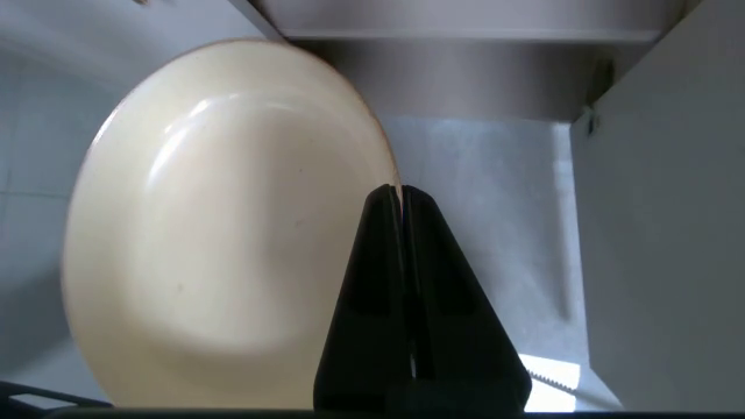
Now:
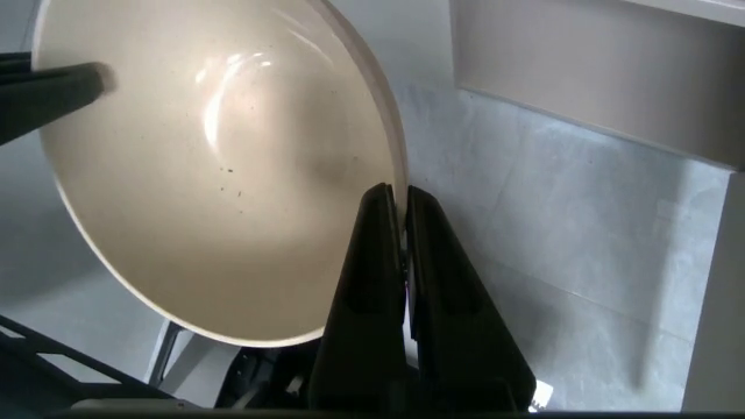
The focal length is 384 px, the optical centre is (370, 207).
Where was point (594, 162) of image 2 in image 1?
[484, 144]
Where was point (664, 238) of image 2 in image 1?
[553, 190]
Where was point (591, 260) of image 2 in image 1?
[503, 223]
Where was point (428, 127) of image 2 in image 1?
hidden
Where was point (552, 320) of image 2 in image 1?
[486, 281]
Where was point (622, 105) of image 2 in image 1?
[471, 96]
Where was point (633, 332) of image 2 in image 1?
[551, 273]
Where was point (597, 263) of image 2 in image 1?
[508, 224]
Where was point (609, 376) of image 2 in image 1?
[542, 316]
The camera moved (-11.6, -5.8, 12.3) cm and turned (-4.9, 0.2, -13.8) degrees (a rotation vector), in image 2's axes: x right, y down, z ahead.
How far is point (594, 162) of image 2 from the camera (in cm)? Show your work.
Same point in image 1: (484, 144)
Lens distortion: small
Corrected for the turn = (484, 144) rotated by (4.9, -0.2, 13.8) degrees = (500, 140)
Shift in x = 500 - 594 = -94 px
Pixels from centre = 500 - 370 = 130 px
Depth = (focal length * move right - pixels from centre * move ahead) / shift = (384 * (-11.6) - 130 * 12.3) / (-94) = (-4454.4 - 1599) / (-94) = -6053.4 / (-94) = 64.4 cm
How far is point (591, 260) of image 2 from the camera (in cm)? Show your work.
Same point in image 1: (503, 223)
Lens distortion: small
Corrected for the turn = (503, 223) rotated by (4.9, -0.2, 13.8) degrees = (497, 221)
Shift in x = 497 - 591 = -94 px
Pixels from centre = 497 - 370 = 127 px
Depth = (focal length * move right - pixels from centre * move ahead) / shift = (384 * (-11.6) - 127 * 12.3) / (-94) = (-4454.4 - 1562.1) / (-94) = -6016.5 / (-94) = 64.0 cm
